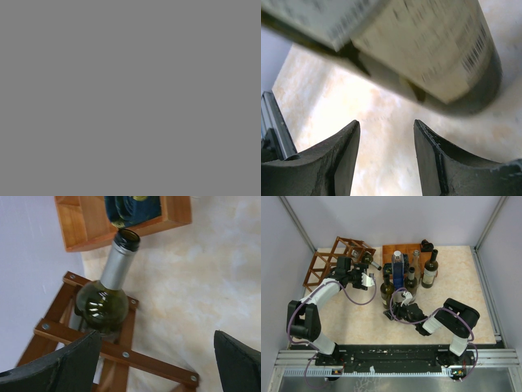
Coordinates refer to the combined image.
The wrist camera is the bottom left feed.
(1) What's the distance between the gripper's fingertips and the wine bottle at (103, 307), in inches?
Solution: Around 5 inches to the wine bottle at (103, 307).
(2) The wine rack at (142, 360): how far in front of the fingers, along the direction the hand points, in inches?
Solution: Around 2 inches to go.
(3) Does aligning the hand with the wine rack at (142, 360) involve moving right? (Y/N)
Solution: N.
